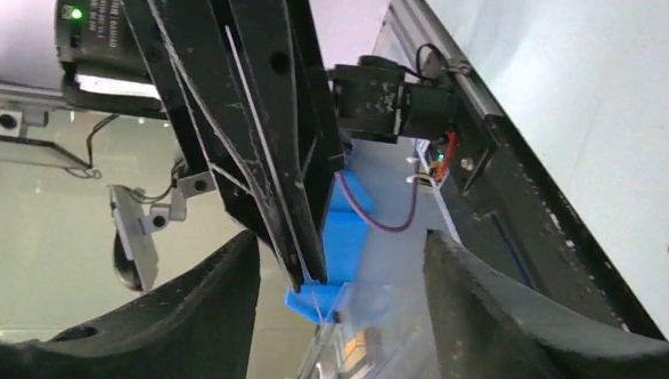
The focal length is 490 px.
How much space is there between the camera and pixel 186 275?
10.4cm

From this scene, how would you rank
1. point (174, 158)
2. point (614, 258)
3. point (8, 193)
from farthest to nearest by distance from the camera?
point (8, 193) > point (174, 158) > point (614, 258)

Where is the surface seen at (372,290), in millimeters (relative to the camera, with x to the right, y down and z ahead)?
(58, 154, 754)

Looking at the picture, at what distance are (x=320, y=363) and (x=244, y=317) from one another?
858 mm

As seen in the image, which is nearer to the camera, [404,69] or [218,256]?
[218,256]

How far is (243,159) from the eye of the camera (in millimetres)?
174

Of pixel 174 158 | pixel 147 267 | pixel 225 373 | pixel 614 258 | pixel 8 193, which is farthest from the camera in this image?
pixel 8 193

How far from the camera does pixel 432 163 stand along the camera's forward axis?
59.7 centimetres

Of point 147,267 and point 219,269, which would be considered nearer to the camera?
point 219,269

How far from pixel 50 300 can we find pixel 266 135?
1519 mm

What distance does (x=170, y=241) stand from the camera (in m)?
1.476

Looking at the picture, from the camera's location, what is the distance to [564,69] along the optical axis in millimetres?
407

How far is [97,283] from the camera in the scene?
142.4 cm

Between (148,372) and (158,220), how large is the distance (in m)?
0.947

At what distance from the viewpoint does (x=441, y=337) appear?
0.402 feet

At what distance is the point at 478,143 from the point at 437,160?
83mm

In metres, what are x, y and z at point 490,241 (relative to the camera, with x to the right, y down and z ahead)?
(0.154, 0.051, 0.480)

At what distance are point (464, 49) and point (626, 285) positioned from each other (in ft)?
1.072

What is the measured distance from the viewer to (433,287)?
0.435 ft

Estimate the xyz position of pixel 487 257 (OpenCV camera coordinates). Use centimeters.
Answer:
(15.0, 6.7, 48.0)

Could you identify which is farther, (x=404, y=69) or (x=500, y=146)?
(x=404, y=69)

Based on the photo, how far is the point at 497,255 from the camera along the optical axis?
0.468 m

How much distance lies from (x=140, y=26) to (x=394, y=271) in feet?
1.802
